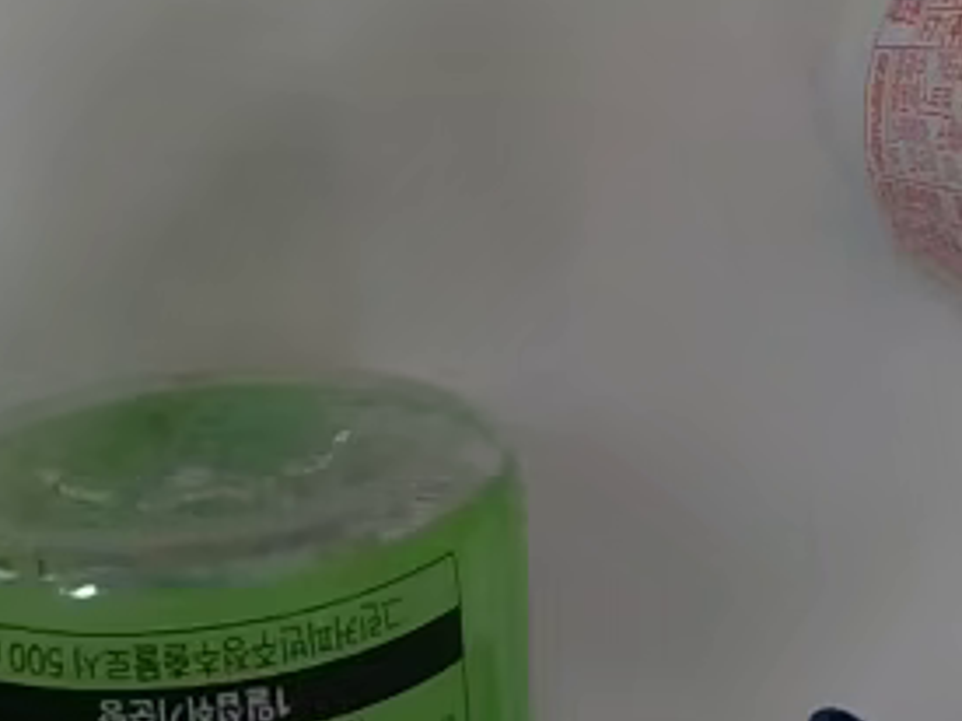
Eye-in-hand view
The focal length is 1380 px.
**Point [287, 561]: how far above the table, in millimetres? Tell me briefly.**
It's 60mm up.

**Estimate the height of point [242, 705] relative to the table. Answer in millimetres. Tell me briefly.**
It's 63mm up.

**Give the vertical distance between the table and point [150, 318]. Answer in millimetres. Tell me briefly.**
Its height is 0mm.

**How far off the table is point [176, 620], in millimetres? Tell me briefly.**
Its height is 62mm.

